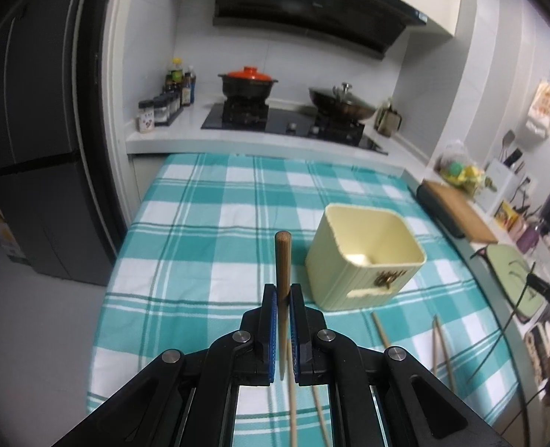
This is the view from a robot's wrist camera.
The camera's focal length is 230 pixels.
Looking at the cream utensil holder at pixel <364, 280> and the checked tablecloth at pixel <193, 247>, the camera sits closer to the cream utensil holder.
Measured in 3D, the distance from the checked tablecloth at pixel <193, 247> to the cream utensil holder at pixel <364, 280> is 298 millimetres.
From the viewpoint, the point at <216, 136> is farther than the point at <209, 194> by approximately 145 millimetres.
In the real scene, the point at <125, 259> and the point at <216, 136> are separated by 480 millimetres, point to point.
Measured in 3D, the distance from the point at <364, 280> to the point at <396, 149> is 964 millimetres.
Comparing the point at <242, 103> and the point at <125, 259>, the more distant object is the point at <242, 103>.
